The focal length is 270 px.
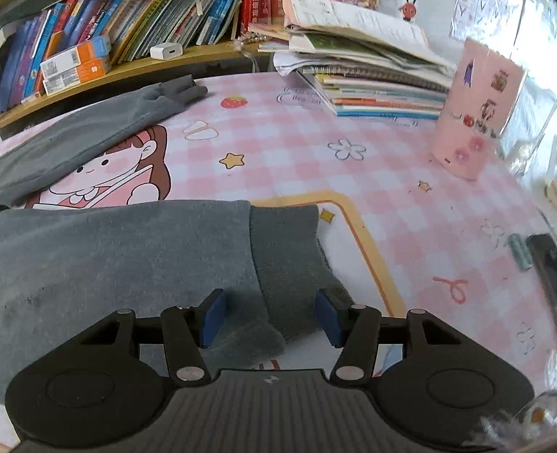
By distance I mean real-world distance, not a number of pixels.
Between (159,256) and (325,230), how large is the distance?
4.95 inches

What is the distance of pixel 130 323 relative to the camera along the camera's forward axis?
0.243ft

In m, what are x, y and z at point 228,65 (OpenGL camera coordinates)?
(-0.097, 0.318, -0.463)

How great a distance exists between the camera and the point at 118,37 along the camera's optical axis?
36.4 cm

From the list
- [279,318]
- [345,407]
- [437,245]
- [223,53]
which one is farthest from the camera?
[223,53]

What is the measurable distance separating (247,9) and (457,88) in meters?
0.411

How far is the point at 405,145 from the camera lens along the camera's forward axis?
30.3 cm

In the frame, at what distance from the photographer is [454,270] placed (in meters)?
0.194

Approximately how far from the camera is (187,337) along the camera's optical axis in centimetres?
7.1

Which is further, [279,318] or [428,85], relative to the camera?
[428,85]

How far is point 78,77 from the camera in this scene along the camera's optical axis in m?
0.352

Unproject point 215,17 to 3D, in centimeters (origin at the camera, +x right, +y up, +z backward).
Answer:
(-11.9, 41.2, -40.5)

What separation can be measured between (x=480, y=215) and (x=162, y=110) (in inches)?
16.03

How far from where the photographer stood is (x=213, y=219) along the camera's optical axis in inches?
6.96

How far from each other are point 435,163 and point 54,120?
0.629m

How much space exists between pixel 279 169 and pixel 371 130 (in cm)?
14.9

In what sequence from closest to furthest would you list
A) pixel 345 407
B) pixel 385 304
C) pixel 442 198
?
pixel 345 407, pixel 385 304, pixel 442 198

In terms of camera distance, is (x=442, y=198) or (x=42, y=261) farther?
(x=442, y=198)

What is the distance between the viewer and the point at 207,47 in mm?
432

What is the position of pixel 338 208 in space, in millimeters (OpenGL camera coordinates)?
(52, 16, -230)

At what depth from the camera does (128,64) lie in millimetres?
401

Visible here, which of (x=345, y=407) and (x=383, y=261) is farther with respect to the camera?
(x=383, y=261)
